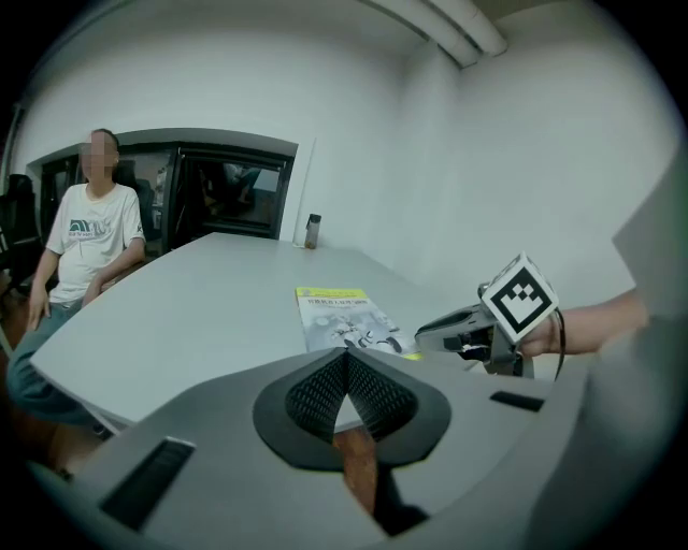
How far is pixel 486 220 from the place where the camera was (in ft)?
2.063

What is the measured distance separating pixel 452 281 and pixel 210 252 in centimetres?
111.1

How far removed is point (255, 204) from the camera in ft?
3.853

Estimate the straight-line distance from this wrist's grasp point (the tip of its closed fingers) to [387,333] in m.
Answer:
0.223

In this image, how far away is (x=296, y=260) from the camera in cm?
65.1

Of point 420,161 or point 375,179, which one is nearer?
point 420,161

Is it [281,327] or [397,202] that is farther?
[397,202]

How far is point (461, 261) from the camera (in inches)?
29.12

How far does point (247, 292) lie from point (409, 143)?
1.171m

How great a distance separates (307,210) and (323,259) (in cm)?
43.9

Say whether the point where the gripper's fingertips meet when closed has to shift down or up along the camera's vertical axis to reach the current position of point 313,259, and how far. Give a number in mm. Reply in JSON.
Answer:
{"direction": "up", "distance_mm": 106}

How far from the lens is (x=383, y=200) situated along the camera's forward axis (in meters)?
1.046

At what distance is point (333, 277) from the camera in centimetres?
55.9

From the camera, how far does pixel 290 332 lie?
25.7 centimetres

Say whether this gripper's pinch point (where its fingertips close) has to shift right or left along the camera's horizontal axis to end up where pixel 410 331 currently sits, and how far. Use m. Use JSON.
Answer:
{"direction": "right", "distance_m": 0.134}

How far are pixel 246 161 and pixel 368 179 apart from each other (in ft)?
2.967

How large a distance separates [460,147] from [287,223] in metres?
1.170

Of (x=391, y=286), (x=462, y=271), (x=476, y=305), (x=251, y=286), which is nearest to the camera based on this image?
(x=476, y=305)

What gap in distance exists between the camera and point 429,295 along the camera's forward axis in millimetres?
602

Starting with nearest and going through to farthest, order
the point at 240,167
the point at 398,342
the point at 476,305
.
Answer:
the point at 476,305
the point at 398,342
the point at 240,167

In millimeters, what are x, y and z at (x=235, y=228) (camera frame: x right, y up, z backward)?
(-962, 377, -1251)

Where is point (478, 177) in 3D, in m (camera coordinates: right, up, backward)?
(0.704, 0.494, -0.646)

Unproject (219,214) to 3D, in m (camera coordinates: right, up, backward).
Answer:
(-1.054, 0.477, -1.128)

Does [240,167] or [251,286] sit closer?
[251,286]

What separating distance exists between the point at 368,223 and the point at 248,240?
803 mm

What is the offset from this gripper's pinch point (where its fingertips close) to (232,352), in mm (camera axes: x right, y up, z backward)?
(-162, -59, -72)

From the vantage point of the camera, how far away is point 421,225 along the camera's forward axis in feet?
2.791
